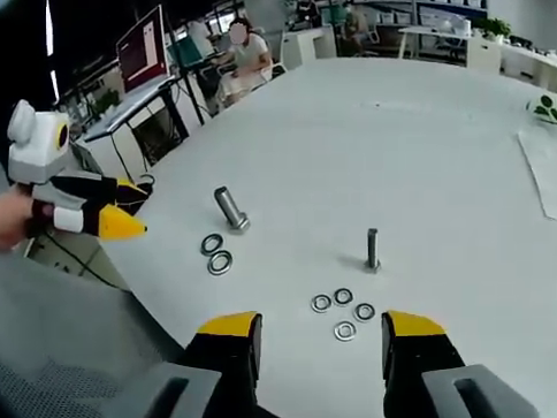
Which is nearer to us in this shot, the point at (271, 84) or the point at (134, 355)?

point at (134, 355)

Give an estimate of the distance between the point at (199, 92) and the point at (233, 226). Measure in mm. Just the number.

2689

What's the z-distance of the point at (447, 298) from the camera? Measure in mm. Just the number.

183

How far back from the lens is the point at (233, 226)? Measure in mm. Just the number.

326

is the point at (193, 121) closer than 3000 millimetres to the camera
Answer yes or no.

Yes.

